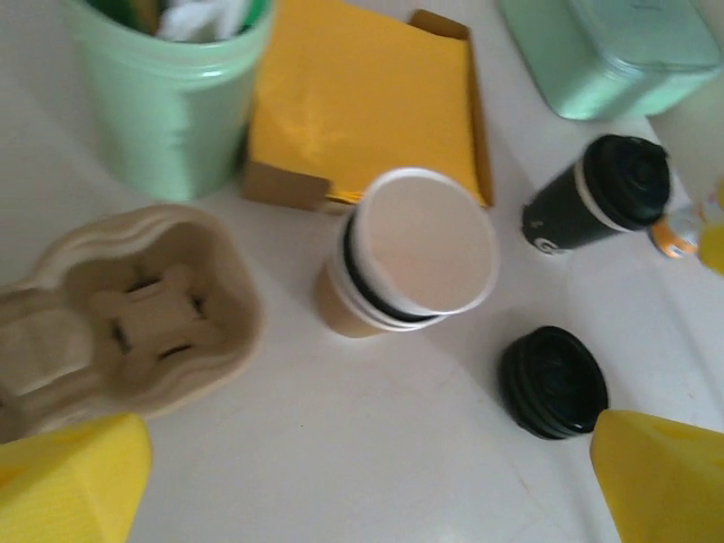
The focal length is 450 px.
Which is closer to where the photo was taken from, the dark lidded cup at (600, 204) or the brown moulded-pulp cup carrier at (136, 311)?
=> brown moulded-pulp cup carrier
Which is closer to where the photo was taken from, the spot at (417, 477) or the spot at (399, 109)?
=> spot at (417, 477)
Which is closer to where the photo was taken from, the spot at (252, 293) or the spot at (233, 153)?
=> spot at (252, 293)
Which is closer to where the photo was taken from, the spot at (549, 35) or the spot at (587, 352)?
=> spot at (587, 352)
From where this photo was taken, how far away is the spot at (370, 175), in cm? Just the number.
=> 36.3
